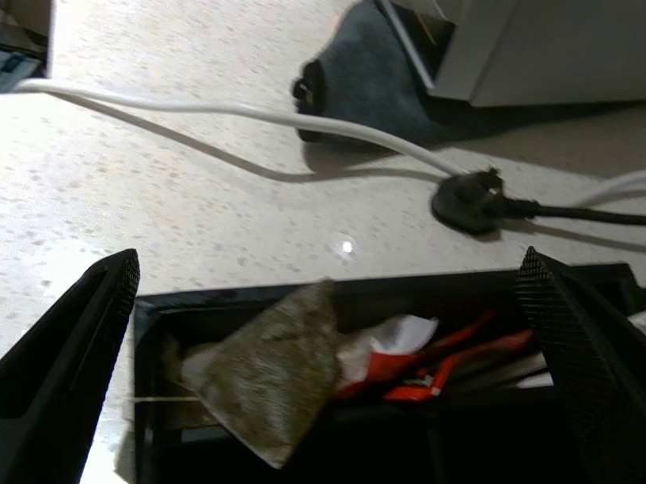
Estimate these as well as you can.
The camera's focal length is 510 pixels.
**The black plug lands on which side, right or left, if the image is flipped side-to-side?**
left

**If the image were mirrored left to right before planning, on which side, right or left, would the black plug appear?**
left

